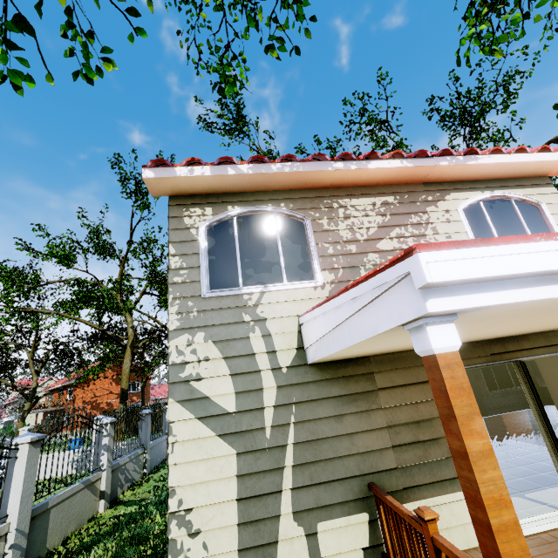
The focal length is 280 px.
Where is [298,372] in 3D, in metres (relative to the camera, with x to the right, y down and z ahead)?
(0.29, 1.39, 4.15)

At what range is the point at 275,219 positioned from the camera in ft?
16.8

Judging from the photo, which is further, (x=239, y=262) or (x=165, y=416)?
(x=165, y=416)

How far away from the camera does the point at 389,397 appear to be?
4.14 meters

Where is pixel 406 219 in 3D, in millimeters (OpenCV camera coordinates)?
(2450, -1146, 5352)

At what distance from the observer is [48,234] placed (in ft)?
55.6

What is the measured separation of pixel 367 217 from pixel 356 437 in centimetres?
370

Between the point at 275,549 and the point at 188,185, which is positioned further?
the point at 188,185

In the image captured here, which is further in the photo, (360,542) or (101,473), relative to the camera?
(101,473)

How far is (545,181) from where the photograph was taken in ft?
19.9

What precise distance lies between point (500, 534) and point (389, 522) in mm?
2750

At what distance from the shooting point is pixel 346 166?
5.06m

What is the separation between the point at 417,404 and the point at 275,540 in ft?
8.48

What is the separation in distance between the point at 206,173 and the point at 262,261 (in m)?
1.77

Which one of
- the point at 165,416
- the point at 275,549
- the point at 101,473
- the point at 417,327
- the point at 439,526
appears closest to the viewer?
the point at 417,327

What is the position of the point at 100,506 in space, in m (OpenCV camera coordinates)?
(-4.94, 6.29, 7.73)

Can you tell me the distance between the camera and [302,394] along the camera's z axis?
4.04 m

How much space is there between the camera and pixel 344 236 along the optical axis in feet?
16.7

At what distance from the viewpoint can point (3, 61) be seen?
89.5 inches

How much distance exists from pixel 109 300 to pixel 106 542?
13259 millimetres

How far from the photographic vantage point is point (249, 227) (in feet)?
16.5

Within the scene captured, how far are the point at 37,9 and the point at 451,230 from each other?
630 cm

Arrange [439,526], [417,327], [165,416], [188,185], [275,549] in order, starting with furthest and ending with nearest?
[165,416] > [188,185] > [439,526] > [275,549] > [417,327]
